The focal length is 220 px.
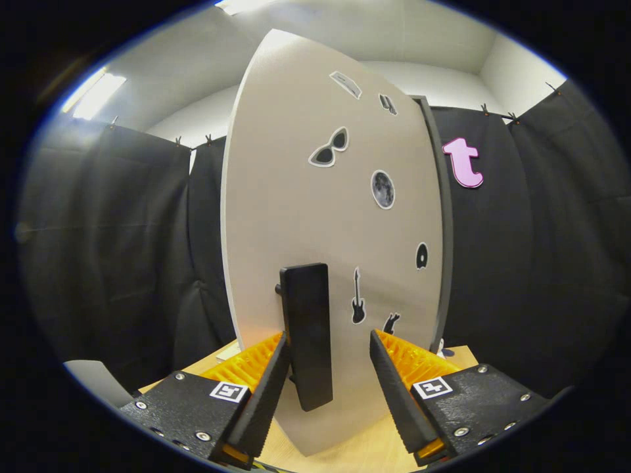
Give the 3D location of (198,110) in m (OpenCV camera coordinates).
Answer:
(-0.879, -1.078, 1.142)

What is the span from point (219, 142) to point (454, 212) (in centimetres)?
128.2

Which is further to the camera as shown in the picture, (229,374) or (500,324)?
(500,324)

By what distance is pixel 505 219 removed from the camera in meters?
0.643

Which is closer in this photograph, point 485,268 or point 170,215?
point 485,268

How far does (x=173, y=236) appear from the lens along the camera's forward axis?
97.7 cm

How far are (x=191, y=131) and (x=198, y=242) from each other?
0.904 meters

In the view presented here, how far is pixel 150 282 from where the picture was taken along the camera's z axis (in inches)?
31.92

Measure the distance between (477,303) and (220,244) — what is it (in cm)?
124.7

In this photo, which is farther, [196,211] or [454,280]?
[196,211]

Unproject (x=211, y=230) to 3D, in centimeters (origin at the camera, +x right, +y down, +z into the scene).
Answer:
(-53.9, -3.7, 102.5)

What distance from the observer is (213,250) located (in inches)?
40.03

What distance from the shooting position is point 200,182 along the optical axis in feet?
3.500

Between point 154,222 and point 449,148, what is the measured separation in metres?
1.455

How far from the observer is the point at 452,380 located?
5.5cm

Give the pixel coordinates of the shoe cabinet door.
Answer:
(321,230)

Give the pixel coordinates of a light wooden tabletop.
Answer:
(359, 453)

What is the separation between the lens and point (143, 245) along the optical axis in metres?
0.811

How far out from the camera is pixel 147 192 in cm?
84.3
